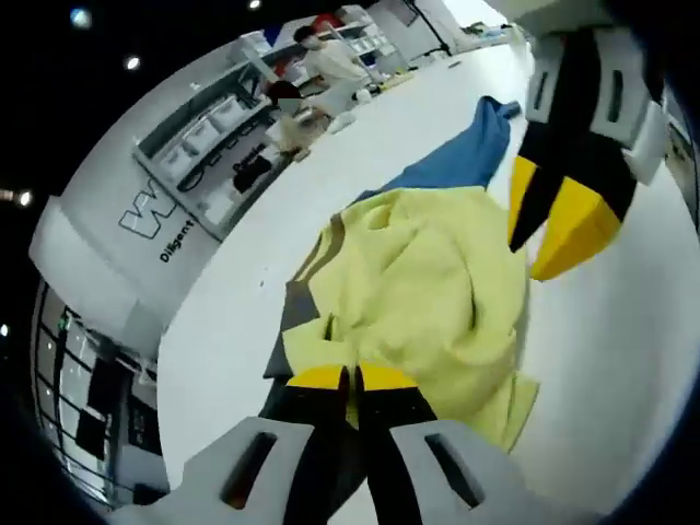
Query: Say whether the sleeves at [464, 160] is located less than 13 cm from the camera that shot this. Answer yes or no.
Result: No
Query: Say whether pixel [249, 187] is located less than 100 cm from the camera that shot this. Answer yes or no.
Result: No
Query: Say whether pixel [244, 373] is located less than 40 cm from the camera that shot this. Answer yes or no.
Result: Yes
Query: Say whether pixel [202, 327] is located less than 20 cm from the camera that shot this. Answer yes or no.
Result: No
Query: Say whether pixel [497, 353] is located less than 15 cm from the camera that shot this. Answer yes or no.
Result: Yes
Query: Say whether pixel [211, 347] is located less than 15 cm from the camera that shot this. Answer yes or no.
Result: No
